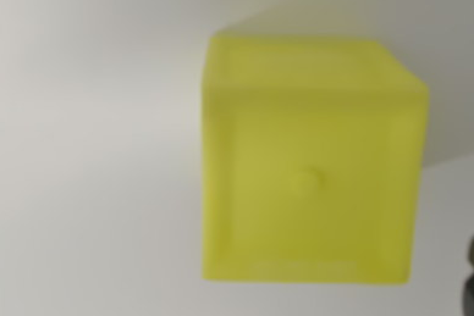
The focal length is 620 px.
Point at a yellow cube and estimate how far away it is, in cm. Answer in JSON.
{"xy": [315, 118], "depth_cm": 14.2}
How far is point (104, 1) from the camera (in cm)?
18.8
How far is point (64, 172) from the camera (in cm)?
20.5
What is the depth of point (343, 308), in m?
0.22
